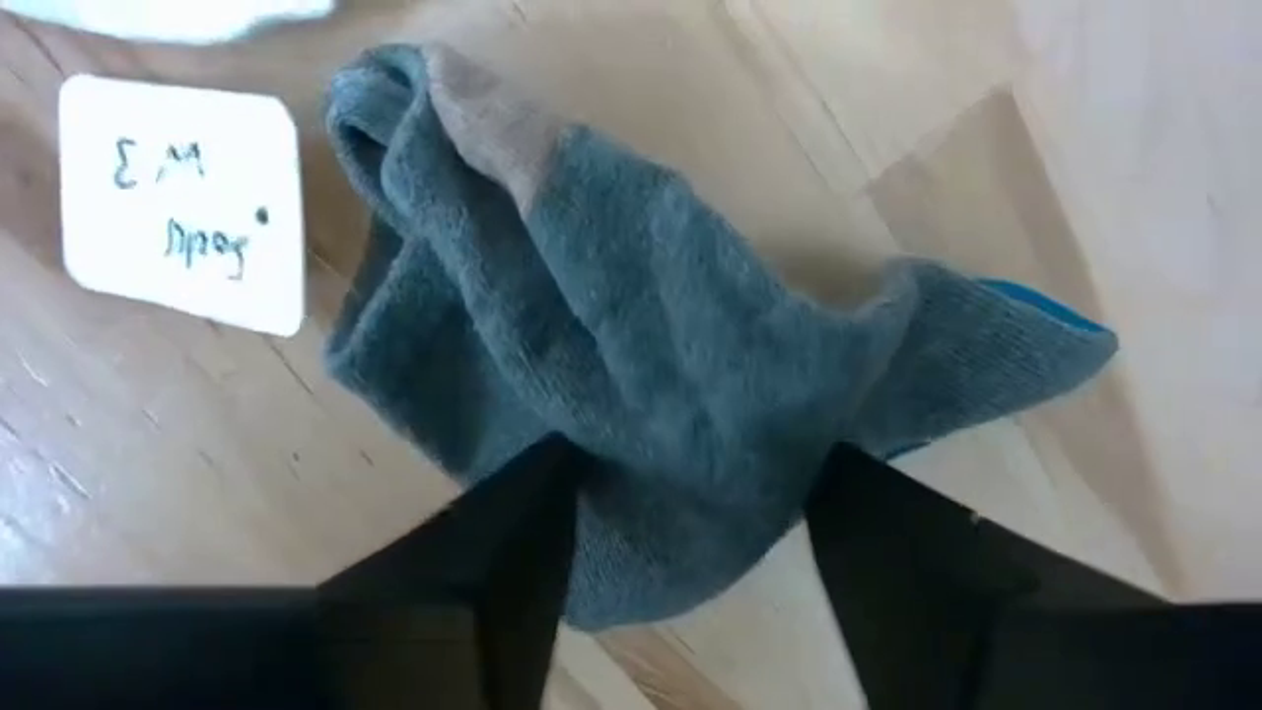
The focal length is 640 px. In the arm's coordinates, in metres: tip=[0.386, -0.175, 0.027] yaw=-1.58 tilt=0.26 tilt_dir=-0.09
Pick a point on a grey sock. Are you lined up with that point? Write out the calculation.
Grey sock: at (651, 375)
Spot straight below the gripper: (693, 471)
Gap right in the image ≈ -0.008 m
Gap up in the image ≈ 0.018 m
Image right, in the arm's axes = (cos(yaw), sin(yaw)) = (cos(-1.58), sin(-1.58)) = (-0.009, -1.000)
Image up, in the arm's axes = (-sin(yaw), cos(yaw)) = (1.000, -0.009)
Move = gap right × image right + gap up × image up = -0.008 × (-0.009, -1.000) + 0.018 × (1.000, -0.009) = (0.018, 0.008) m
Target = tip + move = (0.386, -0.175) + (0.018, 0.008) = (0.404, -0.167) m
Distance to move = √(0.018² + 0.008²) = 0.01970 m
Lined up (within 0.02 m)? 0.01970 < 0.02, so yes
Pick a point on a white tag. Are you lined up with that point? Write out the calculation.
White tag: at (182, 202)
Spot straight below the gripper: (693, 471)
Gap right in the image ≈ -0.085 m
Gap up in the image ≈ 0.046 m
Image right, in the arm's axes = (cos(yaw), sin(yaw)) = (cos(-1.58), sin(-1.58)) = (-0.009, -1.000)
Image up, in the arm's axes = (-sin(yaw), cos(yaw)) = (1.000, -0.009)
Move = gap right × image right + gap up × image up = -0.085 × (-0.009, -1.000) + 0.046 × (1.000, -0.009) = (0.047, 0.085) m
Target = tip + move = (0.386, -0.175) + (0.047, 0.085) = (0.433, -0.090) m
Distance to move = √(0.047² + 0.085²) = 0.097 m
Lined up (within 0.02 m)? 0.097 ≥ 0.02, so no
